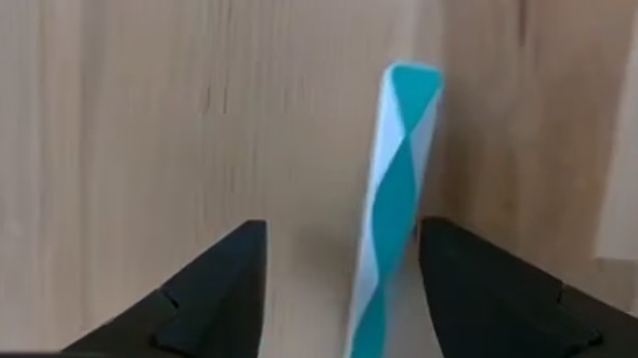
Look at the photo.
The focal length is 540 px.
What is the Euclidean distance from the gripper fingertips to the teal-and-white striped spoon handle at column 389, row 221?
0.01 m
